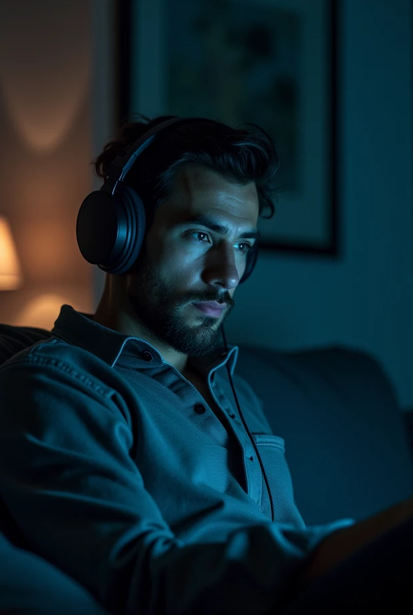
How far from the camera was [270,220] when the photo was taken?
2332 millimetres

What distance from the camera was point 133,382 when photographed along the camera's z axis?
110 cm

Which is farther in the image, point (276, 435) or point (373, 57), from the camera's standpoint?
point (373, 57)

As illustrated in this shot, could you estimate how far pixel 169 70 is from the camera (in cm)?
223

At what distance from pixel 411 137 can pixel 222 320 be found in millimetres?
1670

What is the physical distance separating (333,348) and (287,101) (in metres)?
0.90

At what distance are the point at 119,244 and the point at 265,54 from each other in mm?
1445

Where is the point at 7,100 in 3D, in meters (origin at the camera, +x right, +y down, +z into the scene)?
(-0.68, -0.70, 2.53)

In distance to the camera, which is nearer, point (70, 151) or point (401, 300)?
point (70, 151)

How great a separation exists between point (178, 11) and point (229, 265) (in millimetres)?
1297

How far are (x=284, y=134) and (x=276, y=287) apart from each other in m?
0.50

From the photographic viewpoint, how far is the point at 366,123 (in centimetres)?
257

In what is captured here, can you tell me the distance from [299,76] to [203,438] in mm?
1673

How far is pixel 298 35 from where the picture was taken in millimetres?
2448

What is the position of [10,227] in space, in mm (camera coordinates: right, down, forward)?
(-647, -265, 2452)

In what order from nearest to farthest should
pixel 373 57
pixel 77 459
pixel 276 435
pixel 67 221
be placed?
pixel 77 459 < pixel 276 435 < pixel 67 221 < pixel 373 57

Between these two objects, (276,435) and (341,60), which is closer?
(276,435)

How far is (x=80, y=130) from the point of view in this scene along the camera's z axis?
7.11ft

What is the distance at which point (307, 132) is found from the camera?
2.46 meters

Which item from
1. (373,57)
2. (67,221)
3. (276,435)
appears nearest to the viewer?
(276,435)

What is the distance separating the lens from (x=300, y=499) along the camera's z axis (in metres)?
1.52

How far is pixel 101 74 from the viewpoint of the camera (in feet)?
7.02

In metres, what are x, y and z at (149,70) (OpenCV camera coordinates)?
(-0.17, -0.70, 2.19)
